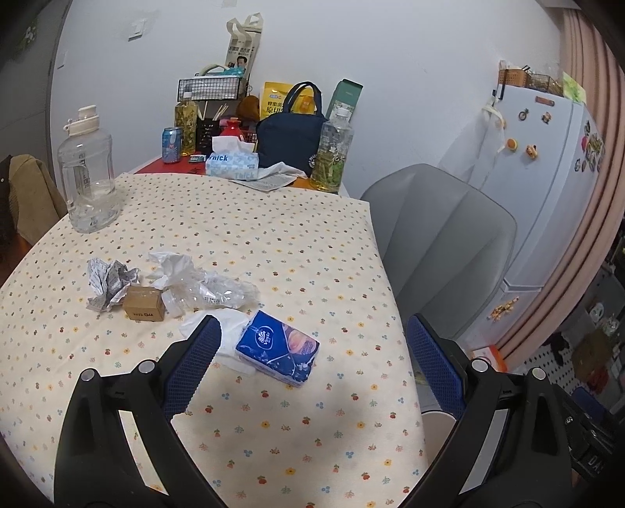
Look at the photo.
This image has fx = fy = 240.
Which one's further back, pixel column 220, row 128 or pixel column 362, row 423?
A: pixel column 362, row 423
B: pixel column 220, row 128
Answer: B
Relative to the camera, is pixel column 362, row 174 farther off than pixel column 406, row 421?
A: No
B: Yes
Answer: B
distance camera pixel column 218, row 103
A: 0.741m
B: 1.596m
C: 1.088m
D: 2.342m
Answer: A
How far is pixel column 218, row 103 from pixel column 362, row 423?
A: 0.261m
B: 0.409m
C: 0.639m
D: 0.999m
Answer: D
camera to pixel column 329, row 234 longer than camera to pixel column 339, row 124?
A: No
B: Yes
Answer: A
